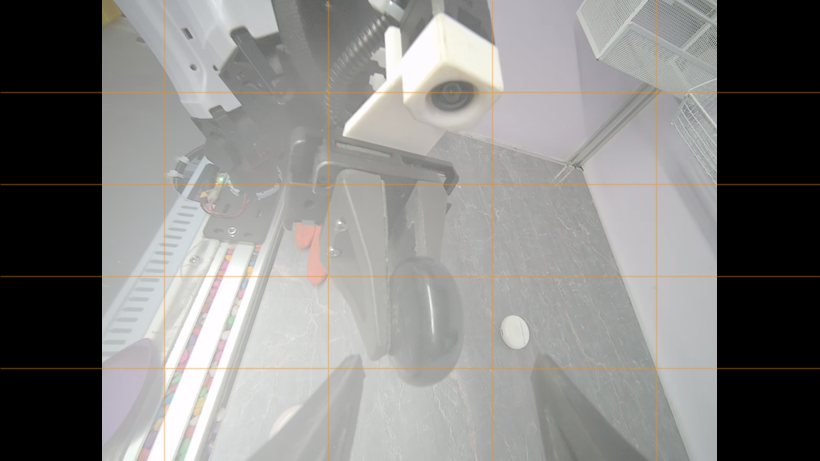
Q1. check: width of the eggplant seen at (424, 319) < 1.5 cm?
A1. no

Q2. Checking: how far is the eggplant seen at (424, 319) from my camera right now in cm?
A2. 9.9 cm

